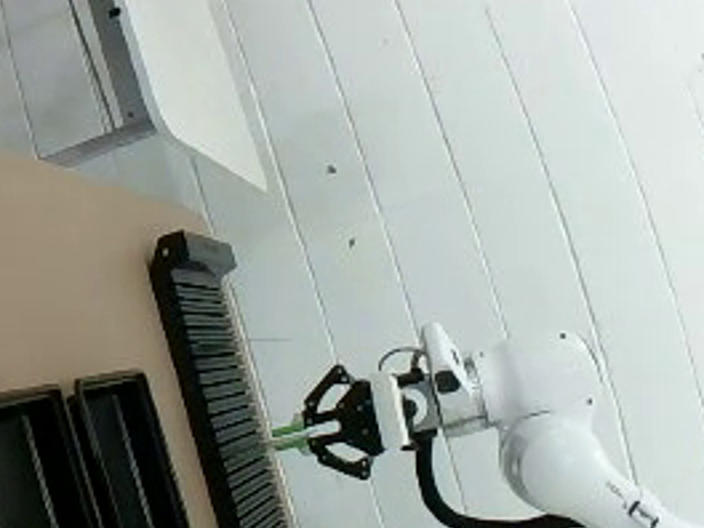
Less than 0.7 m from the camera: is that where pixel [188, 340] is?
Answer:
No.
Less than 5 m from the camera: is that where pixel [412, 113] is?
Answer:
Yes.
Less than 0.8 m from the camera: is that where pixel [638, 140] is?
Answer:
No.
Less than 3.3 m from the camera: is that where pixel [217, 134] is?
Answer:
Yes.
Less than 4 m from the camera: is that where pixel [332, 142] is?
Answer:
Yes.
